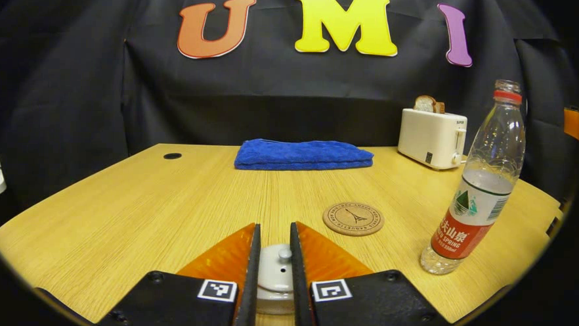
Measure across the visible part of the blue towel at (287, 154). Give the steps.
Actual size ≈ 32.4 cm
Opposite edges: (238, 154), (372, 156)
Apparent size = √((372 − 238)² + (156 − 154)²) = 134 px
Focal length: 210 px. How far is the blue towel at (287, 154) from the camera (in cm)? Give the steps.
Distance = focal length × actual size ÷ apparent size = 210 × 32.4 ÷ 134 = 50.8 cm
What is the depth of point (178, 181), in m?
0.38
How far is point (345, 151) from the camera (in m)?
0.51
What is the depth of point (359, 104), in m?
0.60
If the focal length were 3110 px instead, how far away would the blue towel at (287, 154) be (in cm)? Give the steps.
Distance = focal length × actual size ÷ apparent size = 3110 × 32.4 ÷ 134 = 752.0 cm
